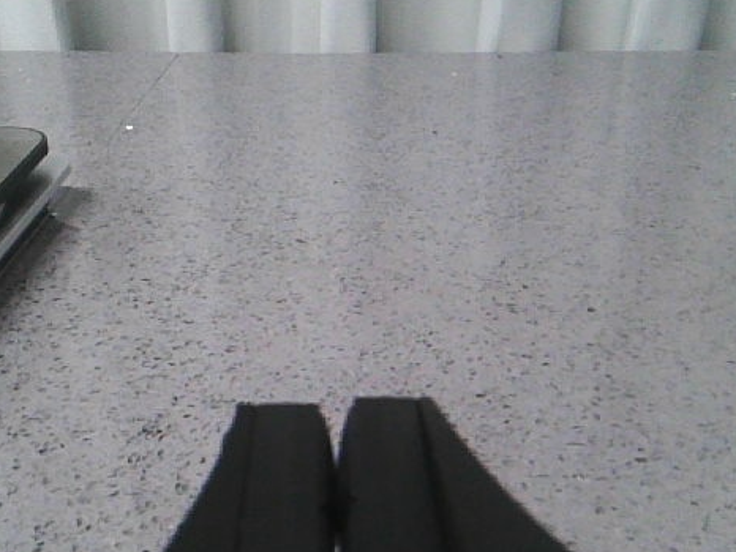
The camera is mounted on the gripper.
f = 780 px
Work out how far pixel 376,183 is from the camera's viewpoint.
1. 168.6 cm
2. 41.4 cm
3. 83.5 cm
2.
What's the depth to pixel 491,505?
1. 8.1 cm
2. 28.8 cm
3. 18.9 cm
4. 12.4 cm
1.
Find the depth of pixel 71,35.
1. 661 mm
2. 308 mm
1.
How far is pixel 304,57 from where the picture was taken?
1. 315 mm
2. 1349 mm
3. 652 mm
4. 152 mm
3.
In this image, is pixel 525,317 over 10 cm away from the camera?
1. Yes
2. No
1.
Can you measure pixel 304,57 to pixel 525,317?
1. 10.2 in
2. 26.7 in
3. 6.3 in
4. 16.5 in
4.
